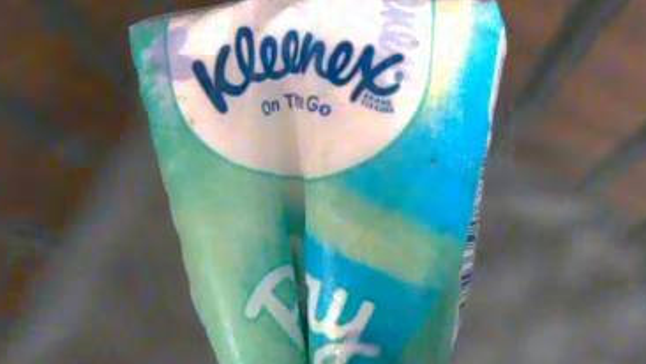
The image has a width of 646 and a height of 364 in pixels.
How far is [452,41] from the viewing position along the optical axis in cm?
6.7

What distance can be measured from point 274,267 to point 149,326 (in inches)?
6.74

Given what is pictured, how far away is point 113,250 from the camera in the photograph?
0.754ft

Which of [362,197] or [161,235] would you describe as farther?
[161,235]

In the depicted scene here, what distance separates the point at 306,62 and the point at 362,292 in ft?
0.09

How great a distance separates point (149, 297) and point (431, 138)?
185 millimetres

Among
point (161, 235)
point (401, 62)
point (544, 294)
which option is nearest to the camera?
point (401, 62)

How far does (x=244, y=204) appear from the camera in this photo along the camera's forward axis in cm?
7.0

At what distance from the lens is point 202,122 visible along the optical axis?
7.1cm

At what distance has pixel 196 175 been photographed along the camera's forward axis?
0.07 metres

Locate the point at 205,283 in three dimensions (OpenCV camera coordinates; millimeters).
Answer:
(-15, 13, 73)

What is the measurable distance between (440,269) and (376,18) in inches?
1.20

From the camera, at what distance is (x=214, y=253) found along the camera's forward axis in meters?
0.07

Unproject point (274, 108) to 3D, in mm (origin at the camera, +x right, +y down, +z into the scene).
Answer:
(-6, -9, 69)

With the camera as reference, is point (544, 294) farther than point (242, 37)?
Yes

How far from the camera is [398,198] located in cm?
6.7

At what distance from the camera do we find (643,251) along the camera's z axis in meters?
0.20

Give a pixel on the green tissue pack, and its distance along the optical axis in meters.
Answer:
(329, 204), 0.067 meters
